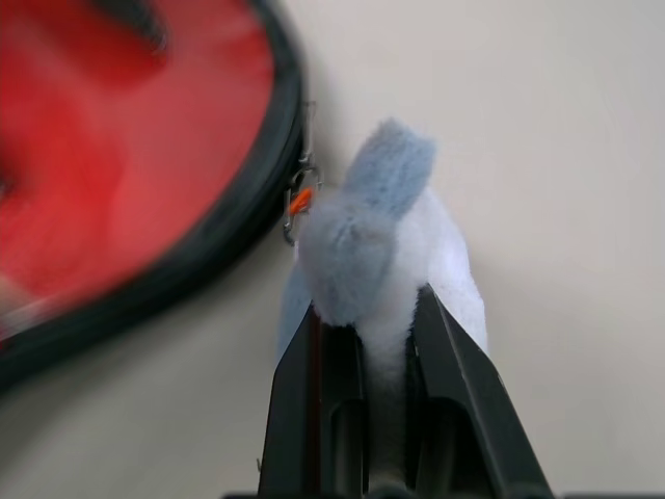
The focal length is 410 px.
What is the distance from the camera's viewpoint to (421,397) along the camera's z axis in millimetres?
61

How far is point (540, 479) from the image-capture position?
0.177 ft

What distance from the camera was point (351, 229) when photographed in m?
0.061

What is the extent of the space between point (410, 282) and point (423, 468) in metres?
0.030

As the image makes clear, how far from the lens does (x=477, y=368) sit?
2.49 inches

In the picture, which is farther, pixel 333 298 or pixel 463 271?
pixel 463 271

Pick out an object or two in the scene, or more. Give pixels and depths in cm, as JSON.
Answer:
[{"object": "pale fluffy tuft", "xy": [363, 240], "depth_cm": 6.1}]

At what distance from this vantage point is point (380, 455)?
66 millimetres

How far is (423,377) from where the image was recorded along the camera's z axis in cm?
6.1

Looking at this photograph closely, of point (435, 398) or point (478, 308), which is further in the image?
point (478, 308)

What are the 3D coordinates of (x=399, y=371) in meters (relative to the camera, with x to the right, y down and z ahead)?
(0.012, 0.020, 0.066)

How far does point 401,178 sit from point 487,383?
3.5 cm

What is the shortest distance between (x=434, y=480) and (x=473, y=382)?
17mm

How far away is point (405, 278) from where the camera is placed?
0.069 meters

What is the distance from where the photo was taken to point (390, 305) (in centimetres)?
6.7

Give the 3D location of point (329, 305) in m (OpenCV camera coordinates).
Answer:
(0.000, 0.009, 0.066)
